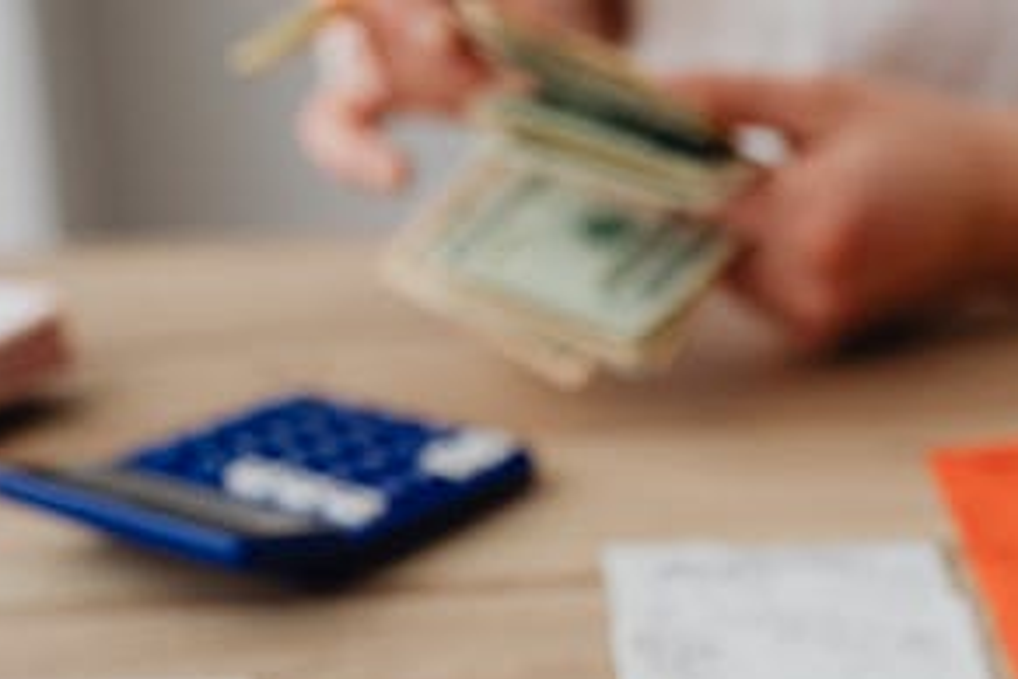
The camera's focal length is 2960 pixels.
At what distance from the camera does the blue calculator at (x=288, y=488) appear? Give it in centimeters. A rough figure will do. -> The blue calculator at (x=288, y=488) sits about 73 centimeters away.
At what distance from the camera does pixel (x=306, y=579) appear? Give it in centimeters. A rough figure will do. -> Pixel (x=306, y=579) sits about 71 centimeters away.
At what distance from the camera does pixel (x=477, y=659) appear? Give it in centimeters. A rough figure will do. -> Pixel (x=477, y=659) sits about 68 centimeters away.
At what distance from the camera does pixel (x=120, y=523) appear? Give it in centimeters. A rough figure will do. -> Pixel (x=120, y=523) sits about 71 centimeters away.
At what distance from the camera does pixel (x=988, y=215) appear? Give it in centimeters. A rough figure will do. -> Pixel (x=988, y=215) sits about 87 centimeters away.
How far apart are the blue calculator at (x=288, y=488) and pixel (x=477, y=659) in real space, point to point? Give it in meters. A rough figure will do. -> That's roughly 0.08 meters.
